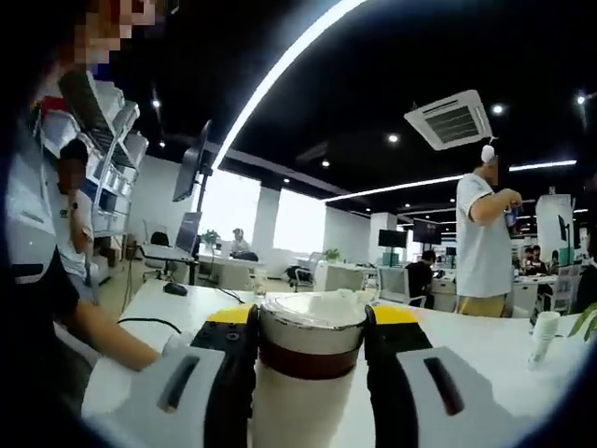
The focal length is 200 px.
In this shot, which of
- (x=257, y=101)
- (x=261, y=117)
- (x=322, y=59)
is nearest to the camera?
(x=322, y=59)

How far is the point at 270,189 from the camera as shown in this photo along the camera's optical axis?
5055 mm

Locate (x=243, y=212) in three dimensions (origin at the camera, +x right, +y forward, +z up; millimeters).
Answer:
(-1559, 4582, 136)

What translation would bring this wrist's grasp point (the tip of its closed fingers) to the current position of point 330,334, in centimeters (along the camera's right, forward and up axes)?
(-0.1, -4.7, 0.1)

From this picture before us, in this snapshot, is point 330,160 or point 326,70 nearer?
point 326,70

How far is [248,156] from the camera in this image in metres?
3.925

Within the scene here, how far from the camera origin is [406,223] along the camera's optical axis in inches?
216.33

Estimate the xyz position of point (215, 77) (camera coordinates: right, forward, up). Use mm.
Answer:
(-1246, 1901, 1879)

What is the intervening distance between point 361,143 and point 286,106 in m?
1.412

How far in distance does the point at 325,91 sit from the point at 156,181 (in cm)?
400.3

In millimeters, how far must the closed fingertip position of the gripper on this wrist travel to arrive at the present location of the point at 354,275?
3702

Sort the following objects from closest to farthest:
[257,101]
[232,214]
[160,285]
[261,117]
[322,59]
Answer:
1. [160,285]
2. [322,59]
3. [257,101]
4. [261,117]
5. [232,214]

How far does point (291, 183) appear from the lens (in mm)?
5260

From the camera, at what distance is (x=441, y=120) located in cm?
172.7

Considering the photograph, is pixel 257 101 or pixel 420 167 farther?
pixel 420 167

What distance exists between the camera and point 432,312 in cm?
75.9

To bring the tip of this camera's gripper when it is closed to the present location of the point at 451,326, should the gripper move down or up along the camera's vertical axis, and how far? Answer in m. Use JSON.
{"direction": "down", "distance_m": 0.375}

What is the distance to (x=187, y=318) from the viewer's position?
425mm

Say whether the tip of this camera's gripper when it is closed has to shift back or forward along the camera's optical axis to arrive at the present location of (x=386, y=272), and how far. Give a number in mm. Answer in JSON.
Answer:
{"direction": "forward", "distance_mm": 2034}

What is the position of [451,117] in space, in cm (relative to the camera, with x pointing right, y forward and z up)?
(165.9, 160.0, 116.7)

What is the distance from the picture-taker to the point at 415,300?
5.861 feet

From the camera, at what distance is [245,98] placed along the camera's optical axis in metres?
2.362

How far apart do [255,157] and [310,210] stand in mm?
2202

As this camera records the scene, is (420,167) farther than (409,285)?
Yes

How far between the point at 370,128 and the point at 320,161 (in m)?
1.504

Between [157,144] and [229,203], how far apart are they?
7.762ft
